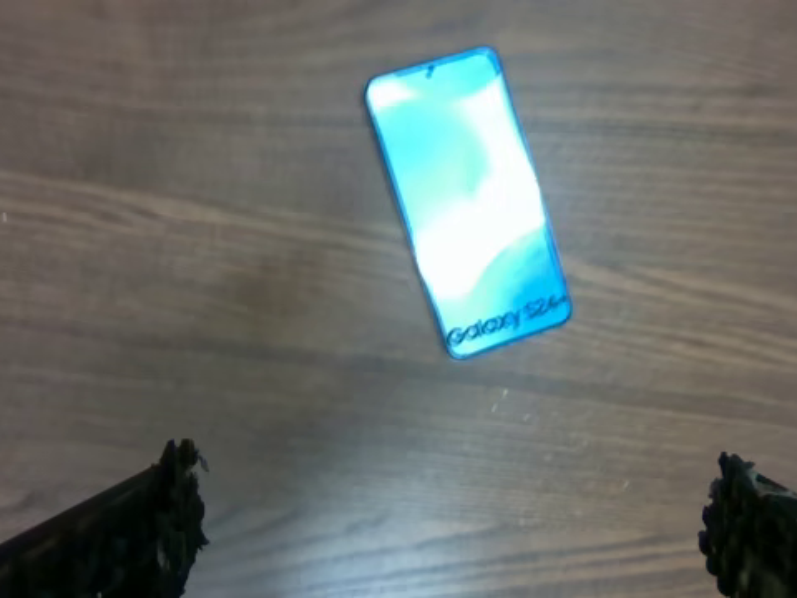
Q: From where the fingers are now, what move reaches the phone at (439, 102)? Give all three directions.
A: In gripper coordinates, the offset from the fingertips to the phone is 0.012 metres left, 0.041 metres up and 0.232 metres forward.
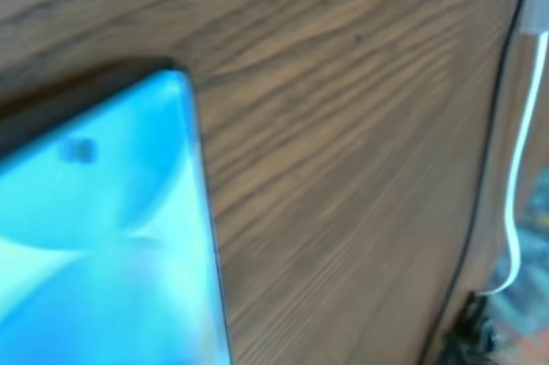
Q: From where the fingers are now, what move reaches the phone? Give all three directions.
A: In gripper coordinates, the offset from the fingertips to the phone is 0.038 metres left, 0.025 metres up and 0.014 metres back.
